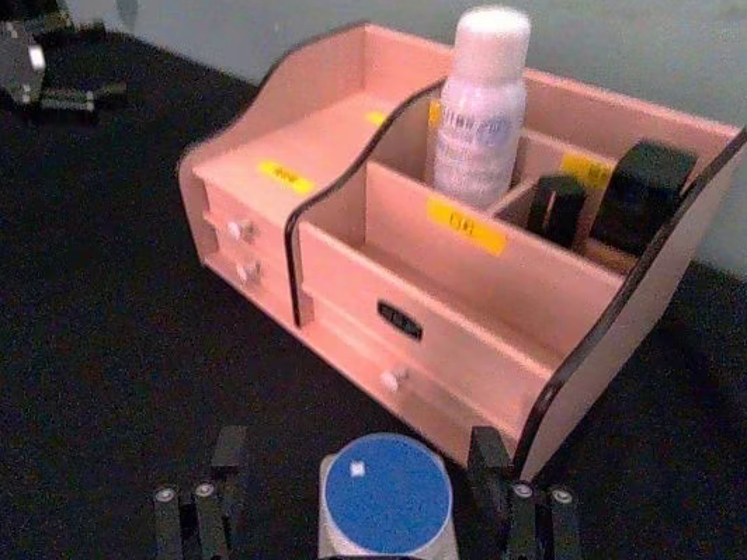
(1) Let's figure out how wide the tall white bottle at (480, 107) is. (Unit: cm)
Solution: Somewhere near 4.3 centimetres.
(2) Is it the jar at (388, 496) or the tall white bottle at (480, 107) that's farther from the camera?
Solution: That's the tall white bottle.
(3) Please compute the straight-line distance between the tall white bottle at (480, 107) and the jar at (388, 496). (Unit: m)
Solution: About 0.188 metres, straight-line.
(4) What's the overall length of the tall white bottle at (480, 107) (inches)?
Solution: It's about 3.9 inches long.
